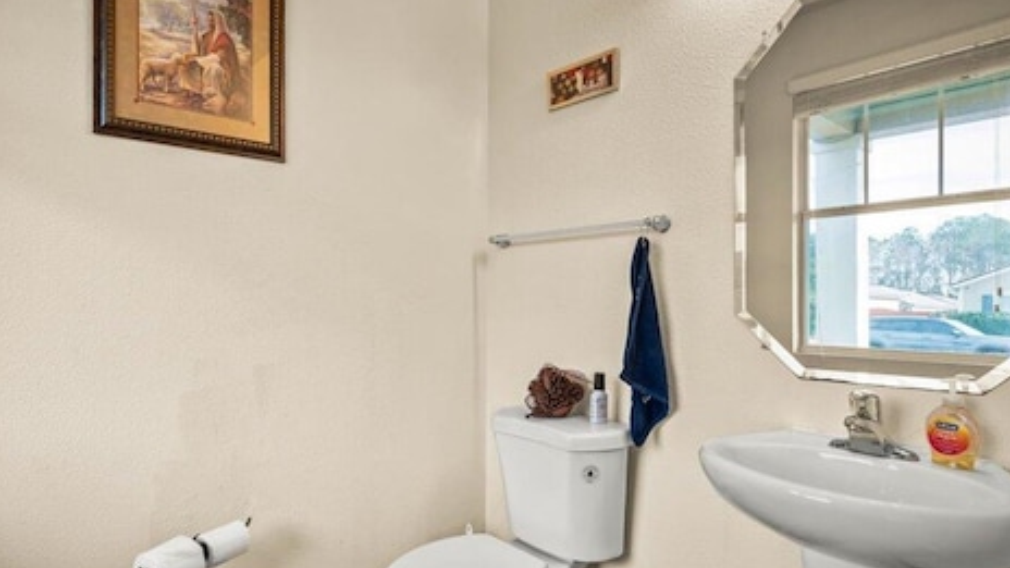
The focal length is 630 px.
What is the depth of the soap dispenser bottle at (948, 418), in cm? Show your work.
Edges: (952, 378), (951, 468)
Physical size: about 17.6 cm
Size in the image = sqrt((952 - 951)^2 + (468 - 378)^2) = 90 px
Depth = focal length * physical size / size in the image = 630 * 17.6 / 90 = 123.2 cm
